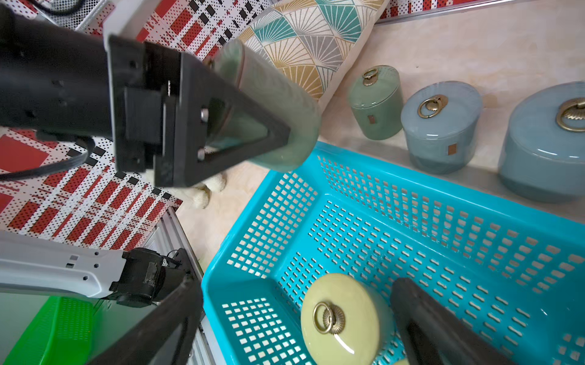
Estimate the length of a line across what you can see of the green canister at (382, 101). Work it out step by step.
True span ~ 7.7 cm
Opposite edges: (351, 107), (402, 98)
Span in the image = sqrt((402 - 351)**2 + (107 - 98)**2) = 52 px
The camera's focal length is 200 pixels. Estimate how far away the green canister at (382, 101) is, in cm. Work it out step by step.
Distance = focal length * true span / span in the image = 200 * 7.7 / 52 = 29.6 cm
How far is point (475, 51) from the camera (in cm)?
35.1
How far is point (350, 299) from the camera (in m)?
0.196
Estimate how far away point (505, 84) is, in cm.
30.0
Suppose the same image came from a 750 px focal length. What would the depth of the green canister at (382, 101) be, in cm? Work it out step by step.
Distance = focal length * true span / span in the image = 750 * 7.7 / 52 = 111.1 cm
